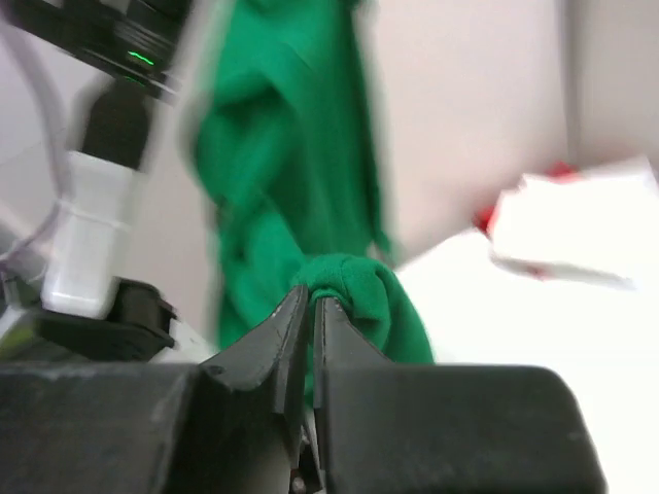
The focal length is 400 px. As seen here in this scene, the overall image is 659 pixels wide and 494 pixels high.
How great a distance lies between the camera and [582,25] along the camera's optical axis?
64.2 cm

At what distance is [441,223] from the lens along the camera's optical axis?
0.871 metres

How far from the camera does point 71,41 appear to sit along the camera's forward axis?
294 millimetres

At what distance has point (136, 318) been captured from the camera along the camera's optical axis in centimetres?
43.2

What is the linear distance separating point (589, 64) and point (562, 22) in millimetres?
84

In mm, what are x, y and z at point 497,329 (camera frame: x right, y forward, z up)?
(277, 663, -127)

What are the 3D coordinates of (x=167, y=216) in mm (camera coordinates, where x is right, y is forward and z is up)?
(-260, 643, 59)

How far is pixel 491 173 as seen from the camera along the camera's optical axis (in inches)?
32.67

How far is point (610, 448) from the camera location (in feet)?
1.616

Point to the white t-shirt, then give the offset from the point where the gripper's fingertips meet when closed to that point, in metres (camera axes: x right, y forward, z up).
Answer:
[577,231], offset (0.436, 0.544, 0.055)

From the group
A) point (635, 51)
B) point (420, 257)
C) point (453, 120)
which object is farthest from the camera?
point (420, 257)

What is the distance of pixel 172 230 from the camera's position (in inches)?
25.94

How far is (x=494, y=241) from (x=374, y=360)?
2.407 feet

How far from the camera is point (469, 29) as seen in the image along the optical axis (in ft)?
2.087

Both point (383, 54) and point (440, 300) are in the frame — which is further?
point (440, 300)

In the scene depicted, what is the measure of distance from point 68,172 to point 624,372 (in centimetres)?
69.3

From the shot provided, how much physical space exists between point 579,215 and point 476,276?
0.671ft

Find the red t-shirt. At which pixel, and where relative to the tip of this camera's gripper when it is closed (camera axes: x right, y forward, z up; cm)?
(482,217), offset (32.7, 69.7, 9.1)

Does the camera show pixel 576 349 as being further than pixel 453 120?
No
